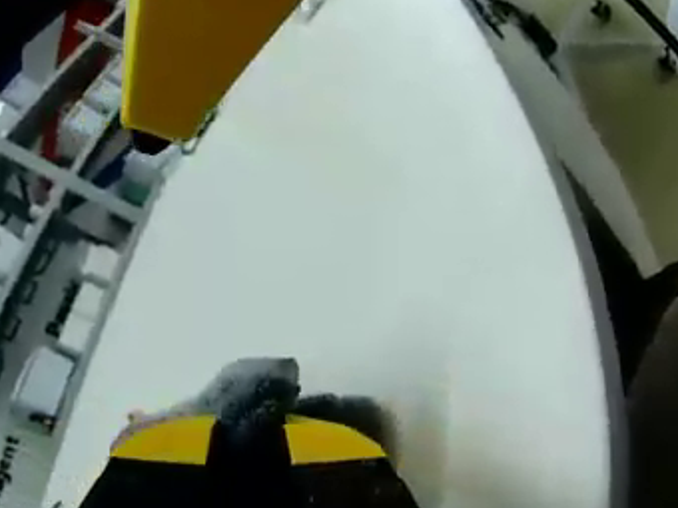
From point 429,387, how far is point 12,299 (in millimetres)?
2982

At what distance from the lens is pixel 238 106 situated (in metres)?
0.782

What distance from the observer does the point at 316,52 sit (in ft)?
1.580

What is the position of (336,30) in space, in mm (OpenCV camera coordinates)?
(6, -256, 446)

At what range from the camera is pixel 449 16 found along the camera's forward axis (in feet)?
0.780

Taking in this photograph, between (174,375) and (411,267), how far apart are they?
0.912 feet

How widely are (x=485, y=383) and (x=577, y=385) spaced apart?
3.2 cm

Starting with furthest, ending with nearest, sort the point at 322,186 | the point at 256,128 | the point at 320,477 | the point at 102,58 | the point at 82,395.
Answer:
1. the point at 102,58
2. the point at 82,395
3. the point at 256,128
4. the point at 322,186
5. the point at 320,477

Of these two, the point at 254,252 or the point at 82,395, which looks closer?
the point at 254,252

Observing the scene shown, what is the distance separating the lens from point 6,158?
2.261 m

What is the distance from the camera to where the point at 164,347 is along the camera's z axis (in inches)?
17.23

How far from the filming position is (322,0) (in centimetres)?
56.6

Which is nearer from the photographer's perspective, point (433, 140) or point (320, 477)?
point (320, 477)

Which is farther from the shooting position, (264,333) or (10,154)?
(10,154)

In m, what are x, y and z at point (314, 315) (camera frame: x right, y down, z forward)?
(-0.013, 0.032, 0.223)

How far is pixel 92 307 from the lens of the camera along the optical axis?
227.2cm

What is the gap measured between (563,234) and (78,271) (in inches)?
110.58

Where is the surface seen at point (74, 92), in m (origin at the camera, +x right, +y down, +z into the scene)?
(-2.217, -1.403, 2.957)

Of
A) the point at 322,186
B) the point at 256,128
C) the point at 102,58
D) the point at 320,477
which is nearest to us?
the point at 320,477

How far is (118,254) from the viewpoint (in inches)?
105.48

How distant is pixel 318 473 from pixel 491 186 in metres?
0.121

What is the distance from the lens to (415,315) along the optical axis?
163mm

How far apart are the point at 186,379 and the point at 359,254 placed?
0.208 m
